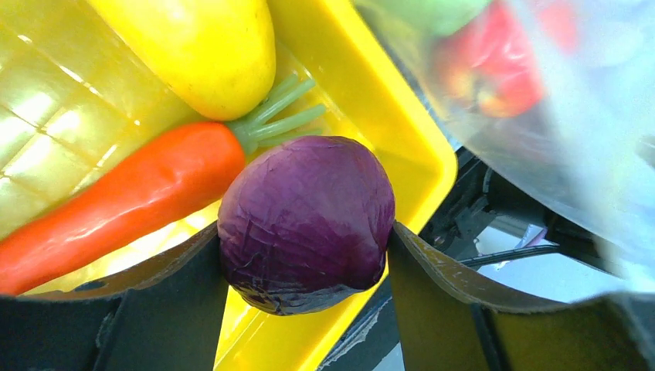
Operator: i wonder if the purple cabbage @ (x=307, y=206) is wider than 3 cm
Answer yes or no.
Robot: Yes.
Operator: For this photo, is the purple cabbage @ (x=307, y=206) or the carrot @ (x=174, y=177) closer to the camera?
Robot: The purple cabbage.
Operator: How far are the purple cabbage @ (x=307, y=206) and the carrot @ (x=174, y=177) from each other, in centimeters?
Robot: 8.0 cm.
